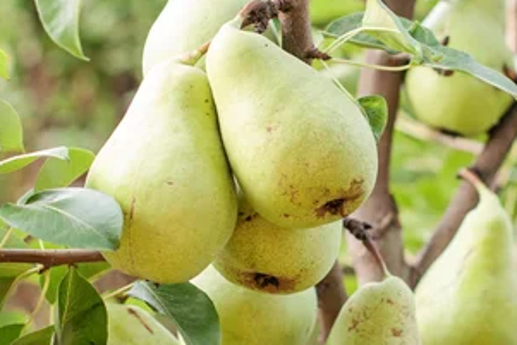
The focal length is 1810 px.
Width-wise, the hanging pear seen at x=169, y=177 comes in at six centimetres.
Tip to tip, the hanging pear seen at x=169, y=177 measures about ten centimetres.
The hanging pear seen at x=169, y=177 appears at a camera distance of seventy-nine centimetres.
